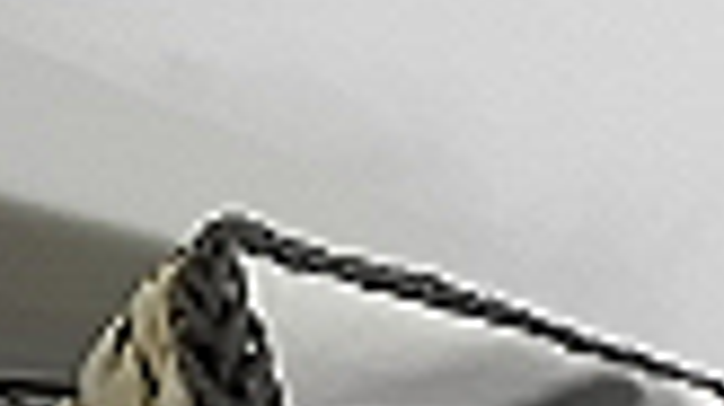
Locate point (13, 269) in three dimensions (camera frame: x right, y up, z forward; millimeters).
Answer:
(-164, -31, 377)

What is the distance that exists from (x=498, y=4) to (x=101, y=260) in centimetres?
23.8

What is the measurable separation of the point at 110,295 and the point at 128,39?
0.151 meters

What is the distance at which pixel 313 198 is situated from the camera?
0.445 metres

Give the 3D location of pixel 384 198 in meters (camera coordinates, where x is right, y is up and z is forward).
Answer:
(0.014, 0.003, 0.470)

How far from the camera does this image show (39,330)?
411 millimetres

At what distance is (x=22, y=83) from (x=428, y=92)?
20.3cm

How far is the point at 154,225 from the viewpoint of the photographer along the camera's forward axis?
15.86 inches

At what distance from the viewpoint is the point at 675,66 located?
49.2cm

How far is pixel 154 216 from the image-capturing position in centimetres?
39.8

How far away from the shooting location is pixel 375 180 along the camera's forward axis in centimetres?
45.6

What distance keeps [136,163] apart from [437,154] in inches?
6.91

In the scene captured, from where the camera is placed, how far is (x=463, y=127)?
458mm

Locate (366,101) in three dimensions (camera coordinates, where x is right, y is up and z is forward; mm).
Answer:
(3, 53, 412)

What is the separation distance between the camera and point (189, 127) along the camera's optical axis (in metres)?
0.372

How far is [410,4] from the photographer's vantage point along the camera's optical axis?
0.380 m

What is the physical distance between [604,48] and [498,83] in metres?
0.069

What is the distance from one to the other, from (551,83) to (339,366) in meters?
0.229
